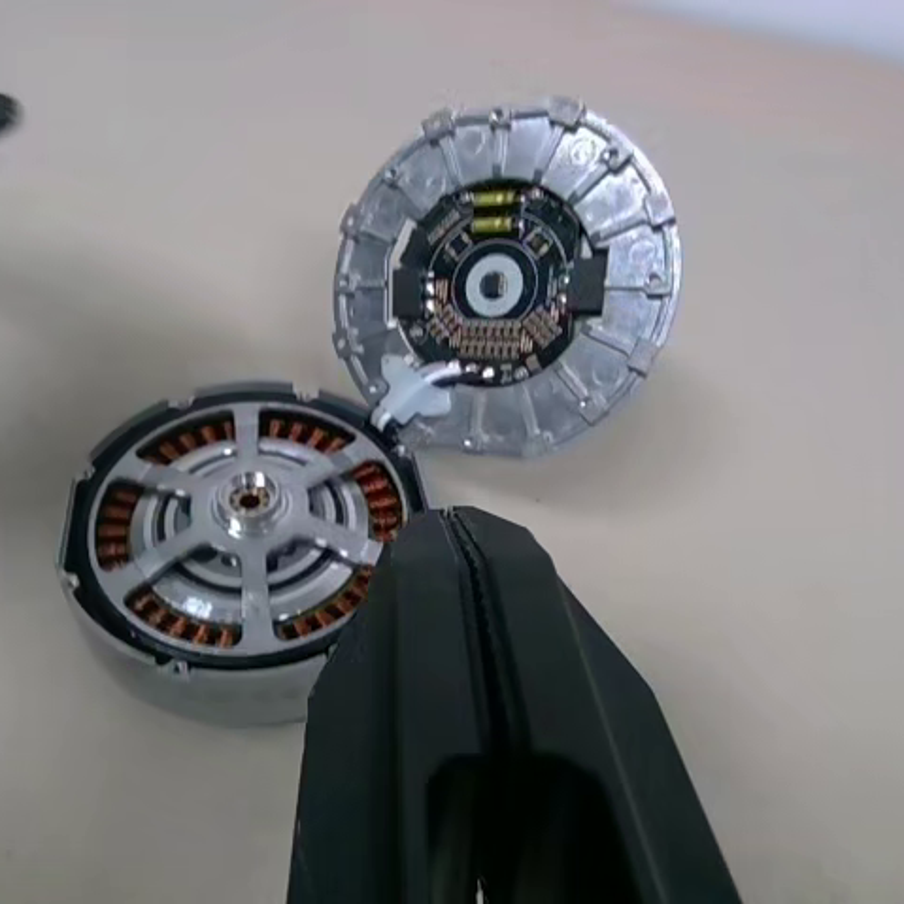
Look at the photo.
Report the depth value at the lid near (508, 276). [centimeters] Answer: 19.8
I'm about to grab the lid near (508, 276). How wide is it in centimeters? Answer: 9.0
